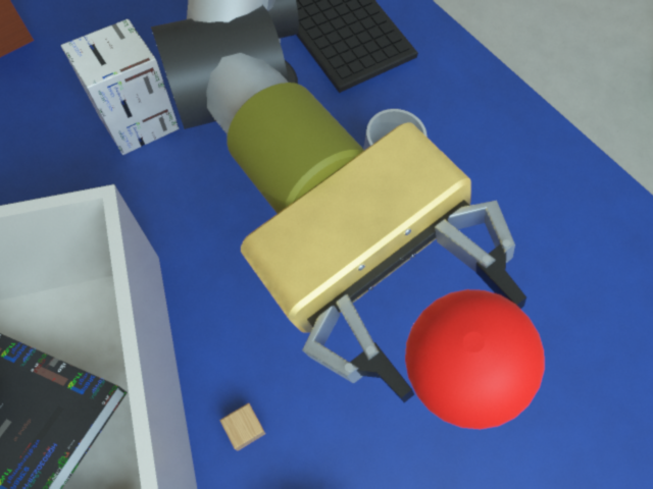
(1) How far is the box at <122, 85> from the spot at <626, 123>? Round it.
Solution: The box at <122, 85> and the spot at <626, 123> sit about 164 cm from each other.
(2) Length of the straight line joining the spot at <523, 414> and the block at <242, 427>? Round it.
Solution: The Euclidean distance from the spot at <523, 414> to the block at <242, 427> measures 30 cm.
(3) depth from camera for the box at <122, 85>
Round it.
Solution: The distance from the camera to the box at <122, 85> comes out to 63 cm.
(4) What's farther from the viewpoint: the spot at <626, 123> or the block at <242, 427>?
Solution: Of the spot at <626, 123> and the block at <242, 427>, the one with the larger depth is the spot at <626, 123>.
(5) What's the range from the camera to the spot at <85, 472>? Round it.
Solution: The spot at <85, 472> lies at roughly 57 cm from the camera.
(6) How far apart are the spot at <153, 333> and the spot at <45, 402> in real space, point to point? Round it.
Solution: The distance separating the spot at <153, 333> and the spot at <45, 402> is roughly 11 cm.
